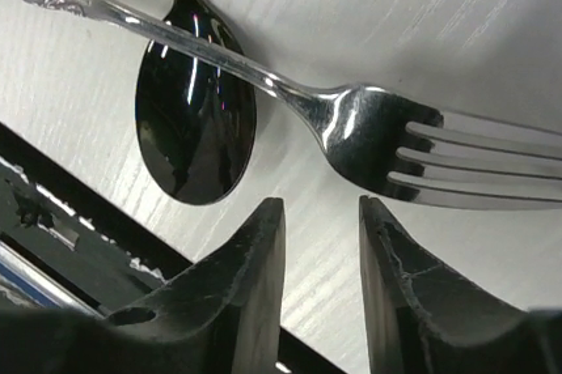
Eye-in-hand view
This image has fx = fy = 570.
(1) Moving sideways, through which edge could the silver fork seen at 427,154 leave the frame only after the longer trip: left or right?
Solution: Left.
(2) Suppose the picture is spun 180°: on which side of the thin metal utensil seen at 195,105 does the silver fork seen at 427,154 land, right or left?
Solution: Left.
